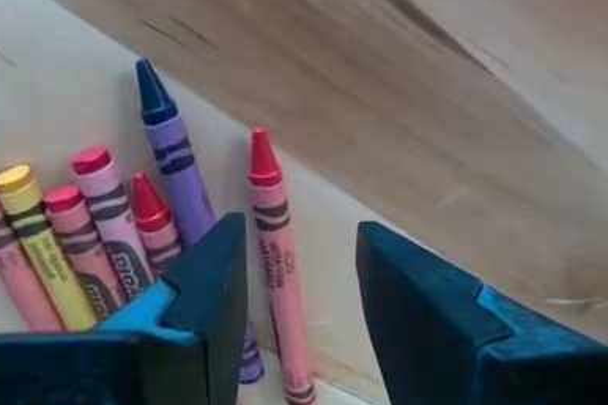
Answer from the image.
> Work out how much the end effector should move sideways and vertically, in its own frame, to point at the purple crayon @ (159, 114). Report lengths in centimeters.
Shift 3.3 centimeters left and 2.5 centimeters up.
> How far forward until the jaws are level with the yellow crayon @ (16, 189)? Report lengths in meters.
Estimated 0.005 meters.
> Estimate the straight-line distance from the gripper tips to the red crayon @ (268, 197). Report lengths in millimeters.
16 millimeters away.
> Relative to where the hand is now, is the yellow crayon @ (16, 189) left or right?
The yellow crayon @ (16, 189)? left.
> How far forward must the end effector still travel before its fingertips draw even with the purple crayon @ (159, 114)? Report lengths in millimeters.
Approx. 10 millimeters.
